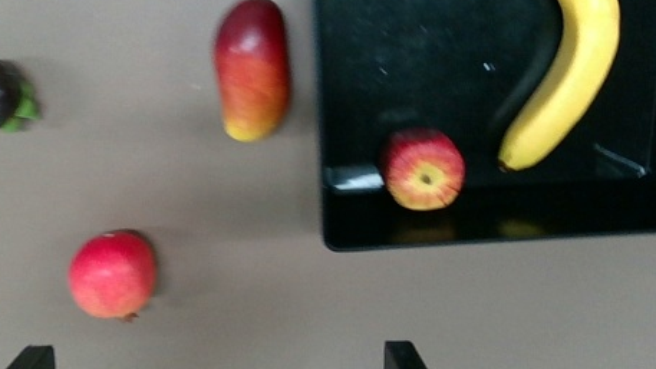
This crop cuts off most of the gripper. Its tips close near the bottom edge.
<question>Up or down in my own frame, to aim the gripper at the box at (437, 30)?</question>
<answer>up</answer>
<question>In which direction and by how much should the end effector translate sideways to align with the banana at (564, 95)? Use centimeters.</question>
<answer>26.6 centimeters to the right</answer>
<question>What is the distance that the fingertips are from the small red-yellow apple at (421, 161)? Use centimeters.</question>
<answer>around 32.8 centimeters</answer>
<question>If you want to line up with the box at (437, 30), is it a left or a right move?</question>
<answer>right</answer>
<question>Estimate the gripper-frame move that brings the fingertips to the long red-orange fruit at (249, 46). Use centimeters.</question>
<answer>0.2 centimeters to the right / 11.5 centimeters up / 28.4 centimeters forward</answer>
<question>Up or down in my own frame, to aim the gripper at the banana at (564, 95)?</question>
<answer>up</answer>
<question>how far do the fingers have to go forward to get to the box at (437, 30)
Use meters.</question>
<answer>around 0.337 meters</answer>
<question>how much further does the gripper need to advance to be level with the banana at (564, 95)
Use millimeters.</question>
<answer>around 306 millimeters</answer>
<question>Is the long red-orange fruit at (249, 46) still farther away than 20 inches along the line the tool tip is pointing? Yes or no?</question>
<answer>no</answer>
